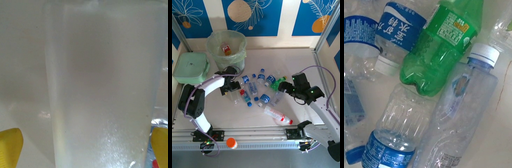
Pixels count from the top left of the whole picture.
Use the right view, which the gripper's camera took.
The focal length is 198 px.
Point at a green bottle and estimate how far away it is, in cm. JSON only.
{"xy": [442, 41], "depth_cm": 21.9}
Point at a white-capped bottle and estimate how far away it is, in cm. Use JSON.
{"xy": [457, 117], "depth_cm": 21.9}
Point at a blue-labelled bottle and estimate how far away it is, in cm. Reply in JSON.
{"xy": [392, 142], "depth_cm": 24.2}
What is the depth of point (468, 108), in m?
0.22
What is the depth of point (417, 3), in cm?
23.8
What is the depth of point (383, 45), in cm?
26.2
